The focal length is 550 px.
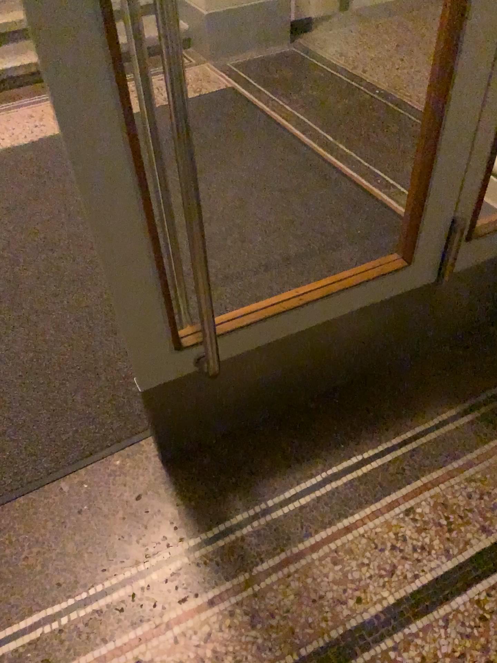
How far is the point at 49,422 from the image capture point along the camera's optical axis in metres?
1.62

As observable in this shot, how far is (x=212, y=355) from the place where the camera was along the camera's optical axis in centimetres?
118

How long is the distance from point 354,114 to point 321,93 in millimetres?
319

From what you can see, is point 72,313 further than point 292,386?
Yes

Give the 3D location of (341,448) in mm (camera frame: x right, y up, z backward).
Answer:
(260, -340, -1515)

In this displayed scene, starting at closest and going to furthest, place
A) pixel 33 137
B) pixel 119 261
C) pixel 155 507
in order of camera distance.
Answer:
pixel 119 261 < pixel 155 507 < pixel 33 137

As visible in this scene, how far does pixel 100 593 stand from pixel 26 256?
1.39 metres

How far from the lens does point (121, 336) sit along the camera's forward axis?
1.14 meters

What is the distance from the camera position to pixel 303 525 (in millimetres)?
1365

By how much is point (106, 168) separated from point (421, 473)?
110 cm

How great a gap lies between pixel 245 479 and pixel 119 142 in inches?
36.9

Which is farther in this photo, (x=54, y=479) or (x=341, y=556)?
(x=54, y=479)

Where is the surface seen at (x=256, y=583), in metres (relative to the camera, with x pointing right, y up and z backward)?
(0.02, -0.60, -1.27)

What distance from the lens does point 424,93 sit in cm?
112

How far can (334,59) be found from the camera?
240 centimetres

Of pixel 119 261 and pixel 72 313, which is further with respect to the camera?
pixel 72 313

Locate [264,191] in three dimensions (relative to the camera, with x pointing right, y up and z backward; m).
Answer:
(0.07, 0.59, -2.43)

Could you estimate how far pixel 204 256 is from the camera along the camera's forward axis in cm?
118

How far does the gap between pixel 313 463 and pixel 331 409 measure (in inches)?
7.4

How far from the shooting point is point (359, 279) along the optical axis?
4.53 feet

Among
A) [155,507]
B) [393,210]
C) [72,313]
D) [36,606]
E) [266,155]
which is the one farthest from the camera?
[266,155]

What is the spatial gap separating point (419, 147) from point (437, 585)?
98cm

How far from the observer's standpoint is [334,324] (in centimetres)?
142
